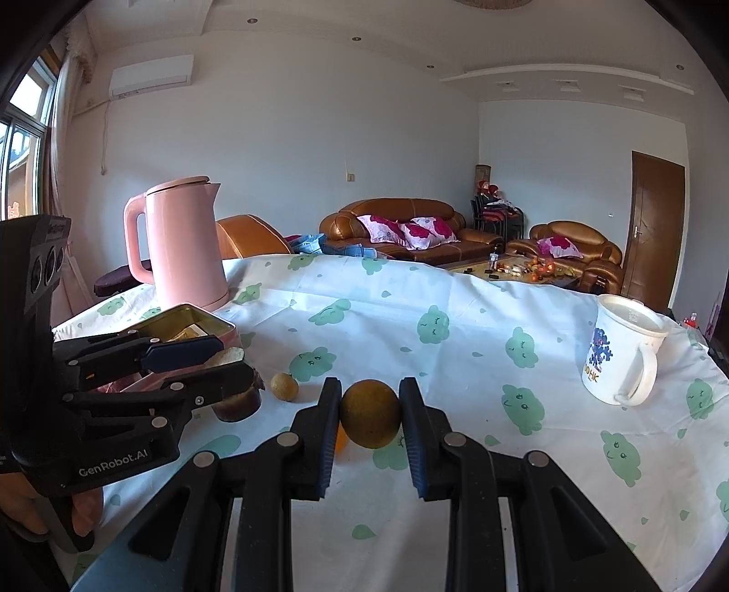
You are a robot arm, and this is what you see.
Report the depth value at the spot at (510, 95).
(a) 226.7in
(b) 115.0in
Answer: (b)
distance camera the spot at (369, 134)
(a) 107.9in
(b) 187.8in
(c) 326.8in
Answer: (a)
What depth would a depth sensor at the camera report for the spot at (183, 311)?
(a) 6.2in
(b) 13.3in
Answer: (b)
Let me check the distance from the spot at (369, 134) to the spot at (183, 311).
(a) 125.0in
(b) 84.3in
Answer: (a)
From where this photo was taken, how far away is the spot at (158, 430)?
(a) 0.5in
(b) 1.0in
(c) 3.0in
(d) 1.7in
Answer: (c)
